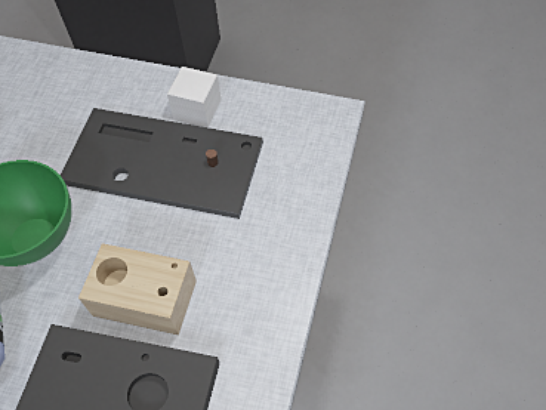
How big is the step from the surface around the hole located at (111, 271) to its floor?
2.9 centimetres
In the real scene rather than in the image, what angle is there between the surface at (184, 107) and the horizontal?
90°
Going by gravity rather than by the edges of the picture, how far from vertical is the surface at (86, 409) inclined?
90°
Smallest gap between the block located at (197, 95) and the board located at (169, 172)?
0.8 centimetres
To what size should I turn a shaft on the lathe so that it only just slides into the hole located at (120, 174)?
1.8 centimetres
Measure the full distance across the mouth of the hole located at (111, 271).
3.1 centimetres
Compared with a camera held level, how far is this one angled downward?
57°
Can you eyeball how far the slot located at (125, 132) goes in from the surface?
0.6 centimetres
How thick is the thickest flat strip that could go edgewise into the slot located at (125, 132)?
1.6 centimetres
